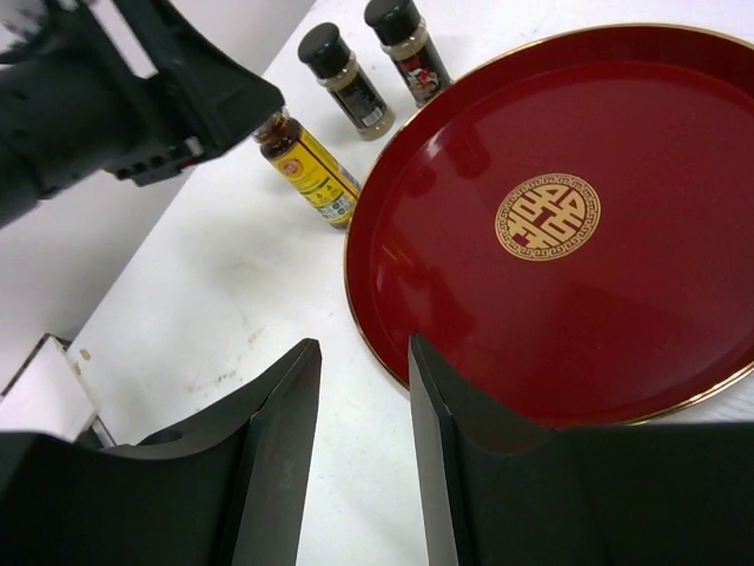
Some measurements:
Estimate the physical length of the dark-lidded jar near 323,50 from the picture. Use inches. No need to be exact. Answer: roughly 4 inches
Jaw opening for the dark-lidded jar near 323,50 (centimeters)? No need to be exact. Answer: roughly 3 centimeters
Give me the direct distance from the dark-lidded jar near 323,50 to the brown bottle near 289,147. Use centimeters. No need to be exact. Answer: roughly 10 centimeters
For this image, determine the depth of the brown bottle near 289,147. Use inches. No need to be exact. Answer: roughly 13 inches
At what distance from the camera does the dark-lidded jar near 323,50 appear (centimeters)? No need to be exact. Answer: roughly 38 centimeters
